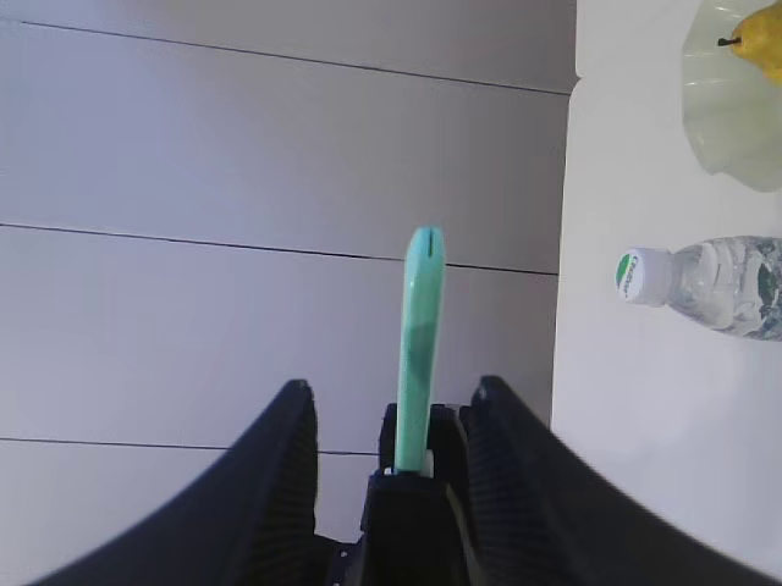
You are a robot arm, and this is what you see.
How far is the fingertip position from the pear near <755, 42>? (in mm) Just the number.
412

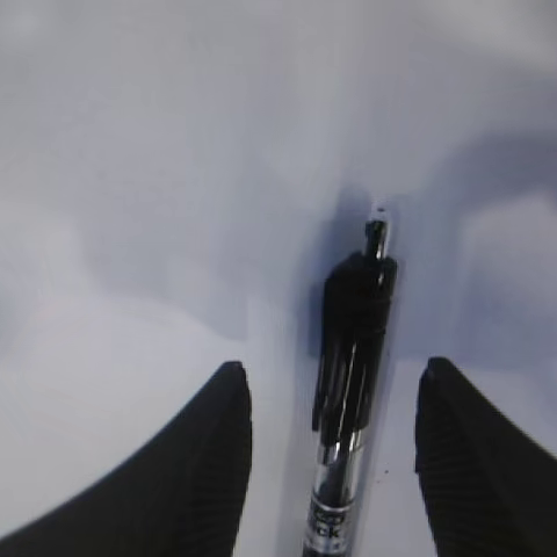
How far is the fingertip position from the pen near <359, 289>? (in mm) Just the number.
20

